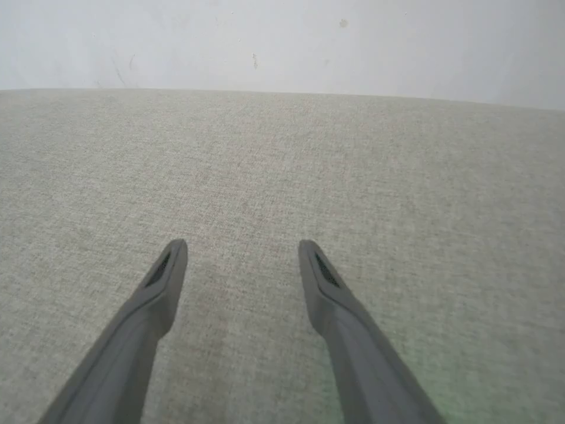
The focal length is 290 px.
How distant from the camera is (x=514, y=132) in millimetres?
209

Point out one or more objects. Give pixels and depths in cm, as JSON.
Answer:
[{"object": "pale wall", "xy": [246, 41], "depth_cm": 42.5}]

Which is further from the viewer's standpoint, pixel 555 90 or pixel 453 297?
pixel 555 90

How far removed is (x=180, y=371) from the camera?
84mm

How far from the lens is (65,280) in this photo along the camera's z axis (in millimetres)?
105

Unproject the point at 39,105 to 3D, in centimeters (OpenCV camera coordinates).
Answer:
(-24.6, -10.9, 26.2)

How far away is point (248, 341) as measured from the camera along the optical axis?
0.09m

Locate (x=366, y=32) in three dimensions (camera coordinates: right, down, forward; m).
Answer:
(0.110, -0.235, 0.392)

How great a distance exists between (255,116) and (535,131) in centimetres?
19.4

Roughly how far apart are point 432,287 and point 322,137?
0.12m

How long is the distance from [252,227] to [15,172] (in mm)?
160

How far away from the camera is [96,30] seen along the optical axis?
1.482ft

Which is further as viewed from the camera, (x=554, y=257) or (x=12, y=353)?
(x=554, y=257)

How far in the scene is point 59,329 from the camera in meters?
0.09

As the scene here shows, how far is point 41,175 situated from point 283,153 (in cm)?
14.7

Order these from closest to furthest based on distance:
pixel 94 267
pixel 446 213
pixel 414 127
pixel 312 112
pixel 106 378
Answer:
1. pixel 106 378
2. pixel 94 267
3. pixel 446 213
4. pixel 414 127
5. pixel 312 112

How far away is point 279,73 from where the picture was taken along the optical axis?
1.470ft

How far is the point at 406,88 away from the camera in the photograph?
0.43 meters
